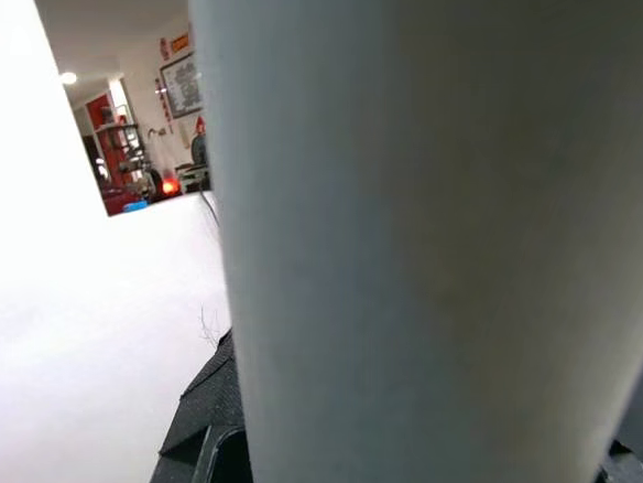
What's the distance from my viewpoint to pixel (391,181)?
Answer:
Its depth is about 1.8 inches.
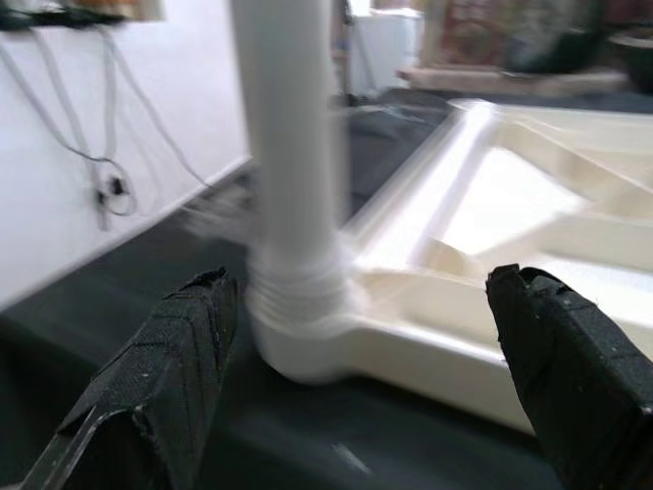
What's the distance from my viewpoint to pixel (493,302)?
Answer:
Its depth is about 4.1 inches.
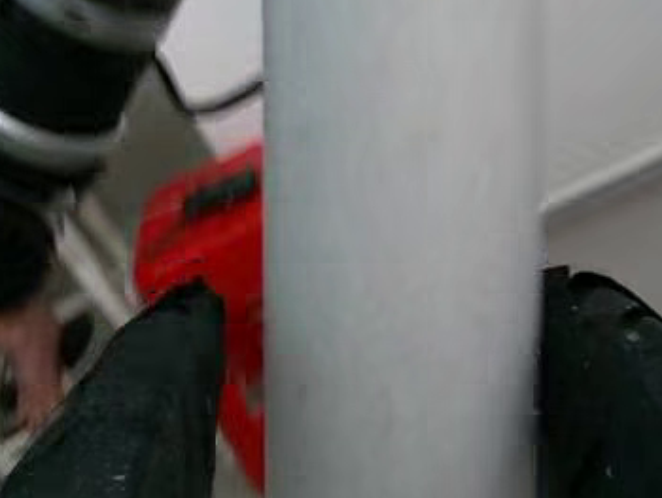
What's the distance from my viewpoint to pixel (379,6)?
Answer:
Its depth is about 3.1 inches.
